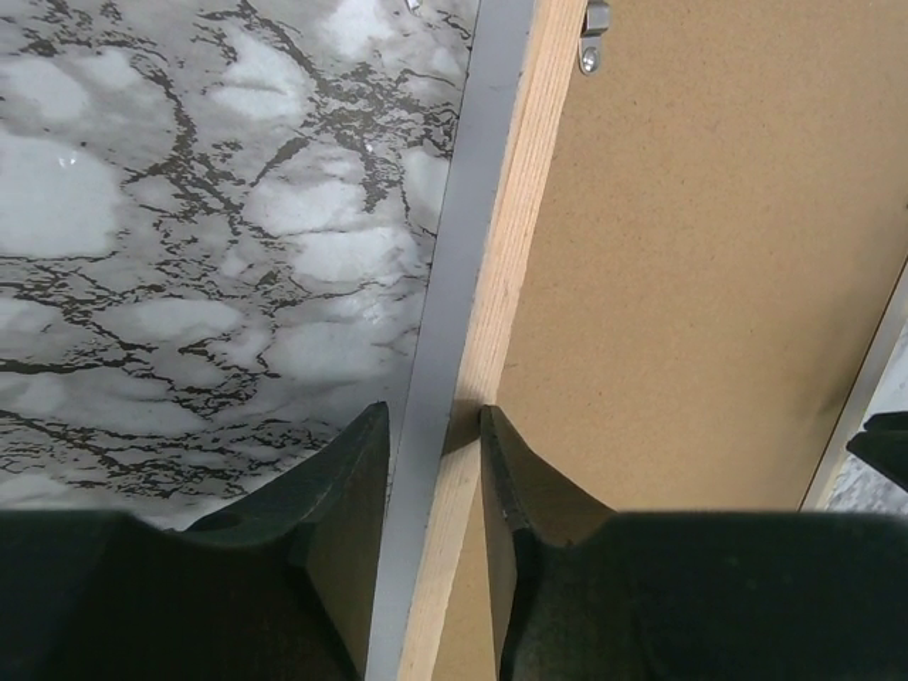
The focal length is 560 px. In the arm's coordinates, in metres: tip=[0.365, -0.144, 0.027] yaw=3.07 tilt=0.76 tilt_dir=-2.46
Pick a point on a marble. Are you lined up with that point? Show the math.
Marble: at (224, 166)
Where the gripper would land if it went straight down: (428, 413)
Error right in the picture ≈ -0.042 m
Error up in the picture ≈ 0.065 m
Picture right, in the arm's axes = (cos(yaw), sin(yaw)) = (cos(3.07), sin(3.07)) = (-0.997, 0.072)
Picture up, in the arm's axes = (-sin(yaw), cos(yaw)) = (-0.072, -0.997)
Move = error right × picture right + error up × picture up = -0.042 × (-0.997, 0.072) + 0.065 × (-0.072, -0.997) = (0.037, -0.068) m
New position = tip + move = (0.365, -0.144) + (0.037, -0.068) = (0.402, -0.212) m
Distance to move = √(0.037² + (-0.068)²) = 0.077 m
Lined up (within 0.02 m)? 0.077 ≥ 0.02, so no
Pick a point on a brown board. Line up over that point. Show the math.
Brown board: at (720, 244)
Where the gripper would land if it went straight down: (428, 413)
Error right in the picture ≈ 0.140 m
Error up in the picture ≈ 0.029 m
Picture right, in the arm's axes = (cos(yaw), sin(yaw)) = (cos(3.07), sin(3.07)) = (-0.997, 0.072)
Picture up, in the arm's axes = (-sin(yaw), cos(yaw)) = (-0.072, -0.997)
Move = error right × picture right + error up × picture up = 0.140 × (-0.997, 0.072) + 0.029 × (-0.072, -0.997) = (-0.142, -0.019) m
New position = tip + move = (0.365, -0.144) + (-0.142, -0.019) = (0.223, -0.163) m
Distance to move = √((-0.142)² + (-0.019)²) = 0.143 m
Lined up already (within 0.02 m)? 0.143 ≥ 0.02, so no
